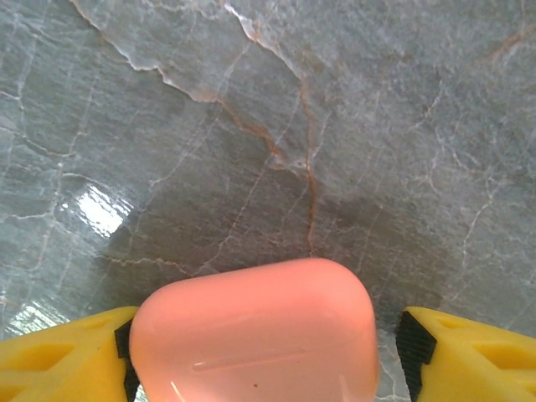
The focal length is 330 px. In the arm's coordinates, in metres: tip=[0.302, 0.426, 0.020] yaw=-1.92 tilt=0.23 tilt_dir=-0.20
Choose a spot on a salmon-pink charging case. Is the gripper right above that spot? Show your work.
Salmon-pink charging case: at (283, 331)
Spot straight below the gripper: (272, 321)
Error right in the picture ≈ 0.003 m
Error up in the picture ≈ 0.012 m, after correcting for the viewing angle (in raw pixels, the point is below the landing spot)
Picture right, in the arm's axes = (cos(yaw), sin(yaw)) = (cos(-1.92), sin(-1.92)) = (-0.342, -0.940)
Picture up, in the arm's axes = (-sin(yaw), cos(yaw)) = (0.940, -0.342)
Move = error right × picture right + error up × picture up = 0.003 × (-0.342, -0.940) + 0.012 × (0.940, -0.342) = (0.010, -0.007) m
Goal = tip + move = (0.302, 0.426) + (0.010, -0.007) = (0.312, 0.419) m
Distance to move = √(0.010² + (-0.007)²) = 0.012 m
Lined up (within 0.02 m)? 0.012 < 0.02, so yes
